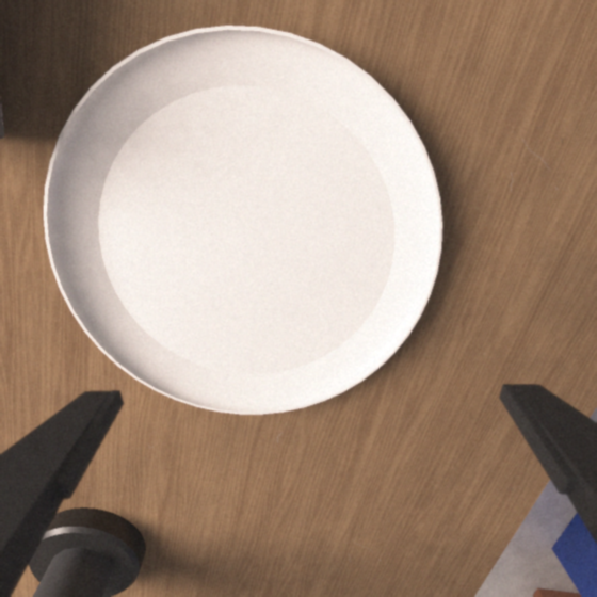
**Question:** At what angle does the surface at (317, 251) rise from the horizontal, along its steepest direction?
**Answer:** 0 degrees.

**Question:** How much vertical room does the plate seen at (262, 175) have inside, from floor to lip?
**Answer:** 1.3 cm.

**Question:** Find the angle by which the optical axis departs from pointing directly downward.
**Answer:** 23 degrees.

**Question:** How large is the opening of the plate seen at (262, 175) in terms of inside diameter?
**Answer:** 22.4 cm.

